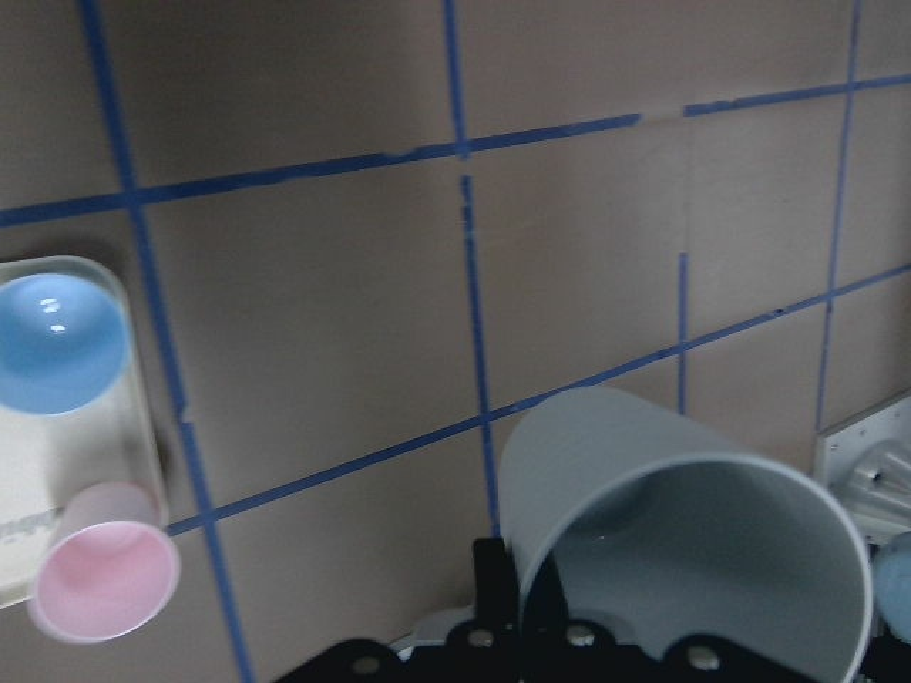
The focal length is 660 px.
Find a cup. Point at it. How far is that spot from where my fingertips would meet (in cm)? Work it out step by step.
Where the fingertips would meet: at (510, 580), depth ≈ 16.0 cm
Cup: at (108, 572), depth ≈ 43.2 cm
Ahead = object depth - fingertip depth = 43.2 - 16.0 = 27.2 cm
Right of the fingertips ≈ -24.3 cm
Down from the fingertips ≈ 9.3 cm
Total distance = √(ahead² + right² + down²) = √(27.2² + (-24.3)² + 9.3²) = 37.6 cm
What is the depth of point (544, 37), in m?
0.53
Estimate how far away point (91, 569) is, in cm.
42.9
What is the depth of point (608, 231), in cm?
61.4
